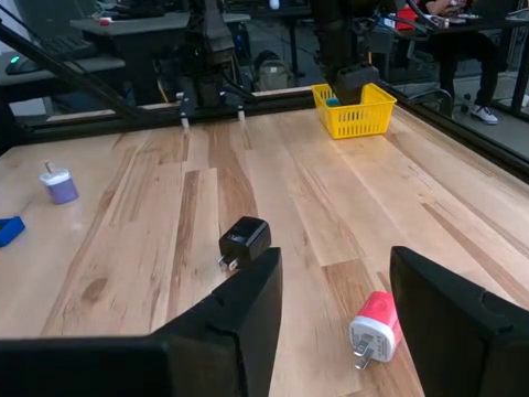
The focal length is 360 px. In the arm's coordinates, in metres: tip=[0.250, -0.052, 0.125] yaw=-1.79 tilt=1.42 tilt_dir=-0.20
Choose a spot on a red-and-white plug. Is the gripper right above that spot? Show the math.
Red-and-white plug: at (374, 326)
Where the gripper would land: below the picture
Error right in the picture ≈ 0.023 m
Error up in the picture ≈ 0.069 m
Picture right, in the arm's axes = (cos(yaw), sin(yaw)) = (cos(-1.79), sin(-1.79)) = (-0.217, -0.976)
Picture up, in the arm's axes = (-sin(yaw), cos(yaw)) = (0.976, -0.217)
Move = error right × picture right + error up × picture up = 0.023 × (-0.217, -0.976) + 0.069 × (0.976, -0.217) = (0.062, -0.037) m
Target = tip + move = (0.250, -0.052) + (0.062, -0.037) = (0.312, -0.089) m
Length of the move = √(0.062² + (-0.037)²) = 0.072 m
Lined up (within 0.02 m)? 0.072 ≥ 0.02, so no
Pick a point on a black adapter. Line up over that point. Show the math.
Black adapter: at (241, 242)
Where the gripper would land: below the picture
Error right in the picture ≈ -0.077 m
Error up in the picture ≈ 0.166 m
Picture right, in the arm's axes = (cos(yaw), sin(yaw)) = (cos(-1.79), sin(-1.79)) = (-0.217, -0.976)
Picture up, in the arm's axes = (-sin(yaw), cos(yaw)) = (0.976, -0.217)
Move = error right × picture right + error up × picture up = -0.077 × (-0.217, -0.976) + 0.166 × (0.976, -0.217) = (0.179, 0.039) m
Target = tip + move = (0.250, -0.052) + (0.179, 0.039) = (0.429, -0.013) m
Length of the move = √(0.179² + 0.039²) = 0.183 m
Lined up before the move (within 0.02 m)? 0.183 ≥ 0.02, so no
